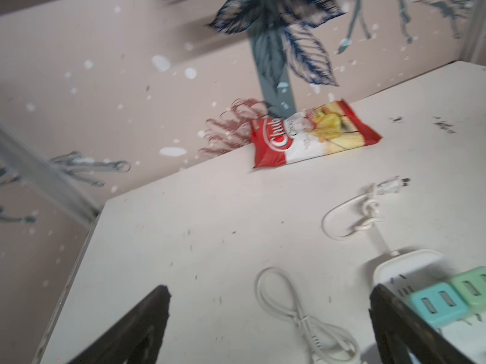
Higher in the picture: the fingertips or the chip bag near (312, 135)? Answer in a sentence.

The chip bag near (312, 135) is higher in the picture.

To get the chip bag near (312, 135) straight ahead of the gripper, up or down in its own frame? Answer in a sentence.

Move down.

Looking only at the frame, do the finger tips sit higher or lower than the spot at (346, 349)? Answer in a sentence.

In the frame, the finger tips appear higher than the spot at (346, 349).

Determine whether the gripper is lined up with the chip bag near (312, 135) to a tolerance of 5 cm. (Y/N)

N.

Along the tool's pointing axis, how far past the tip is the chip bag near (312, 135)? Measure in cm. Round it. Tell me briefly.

Estimated 39 cm.

